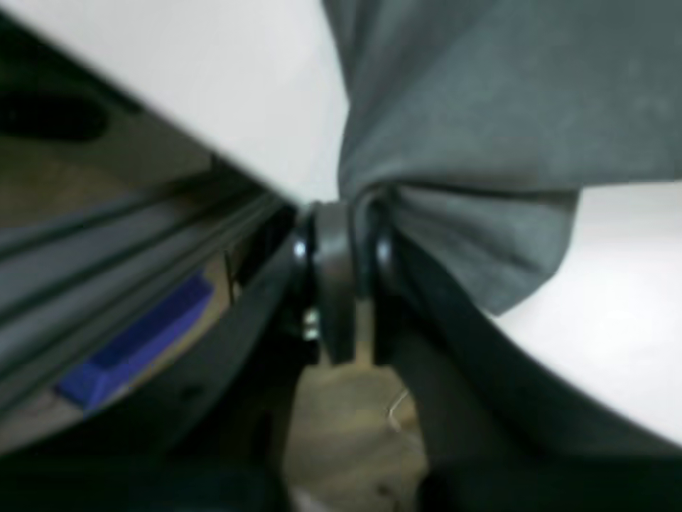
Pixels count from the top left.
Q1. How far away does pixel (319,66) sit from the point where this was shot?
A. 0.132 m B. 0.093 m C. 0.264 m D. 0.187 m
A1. A. 0.132 m

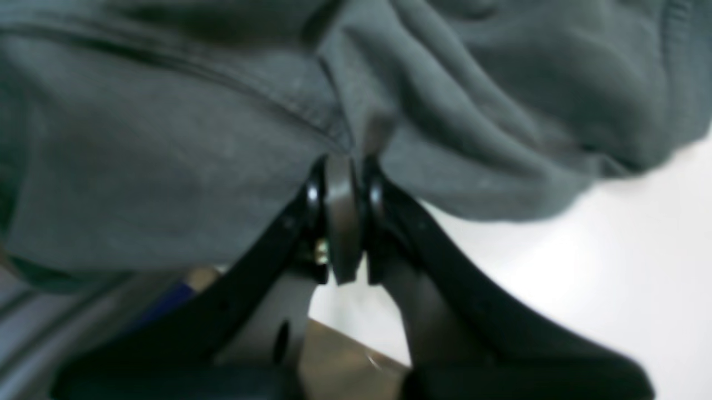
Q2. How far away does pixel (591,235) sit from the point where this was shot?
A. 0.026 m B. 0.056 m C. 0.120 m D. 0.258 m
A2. C. 0.120 m

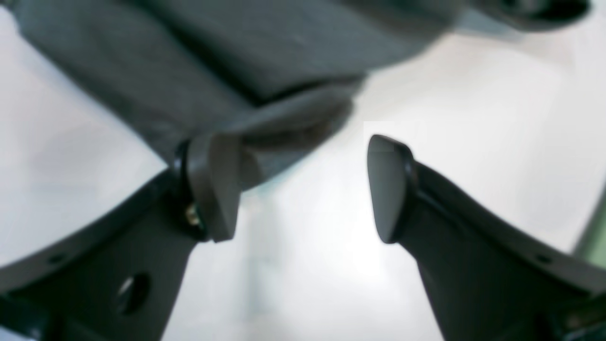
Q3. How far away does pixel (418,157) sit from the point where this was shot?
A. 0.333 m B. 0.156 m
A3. B. 0.156 m

